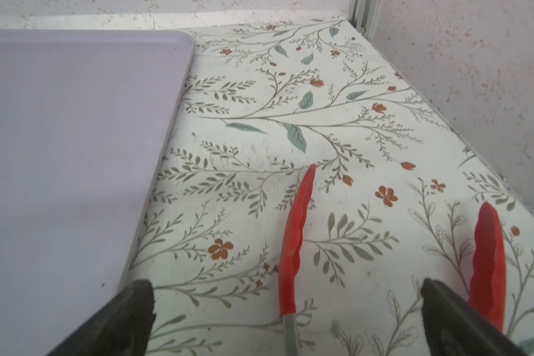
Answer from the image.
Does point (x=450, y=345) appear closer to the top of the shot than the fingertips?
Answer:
No.
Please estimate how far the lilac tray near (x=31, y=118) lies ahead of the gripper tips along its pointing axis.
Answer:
For the fingertips to be even with the lilac tray near (x=31, y=118), the arm must advance 17.1 centimeters.
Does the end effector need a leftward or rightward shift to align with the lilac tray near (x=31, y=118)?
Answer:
Measured against the claw, the lilac tray near (x=31, y=118) lies left.
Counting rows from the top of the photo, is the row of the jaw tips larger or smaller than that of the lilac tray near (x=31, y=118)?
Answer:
The row number is larger for the jaw tips.
